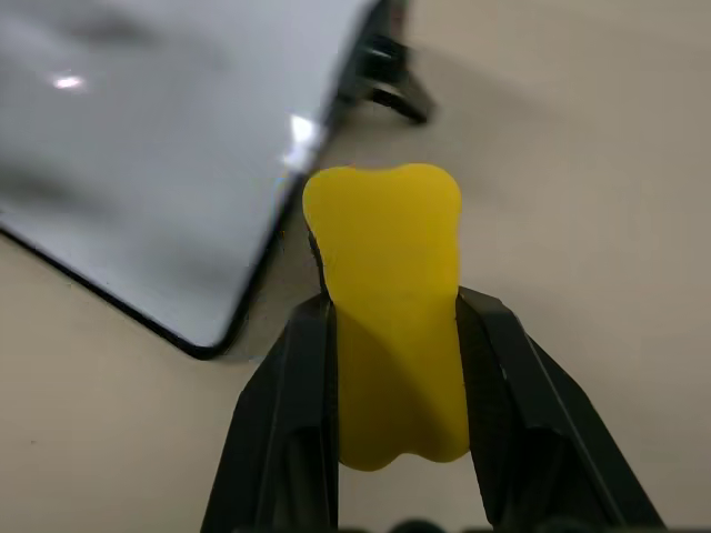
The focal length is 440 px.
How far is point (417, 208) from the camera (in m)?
0.099
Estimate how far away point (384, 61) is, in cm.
16.0
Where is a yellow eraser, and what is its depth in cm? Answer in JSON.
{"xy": [388, 300], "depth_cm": 9.3}
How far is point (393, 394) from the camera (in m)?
0.090
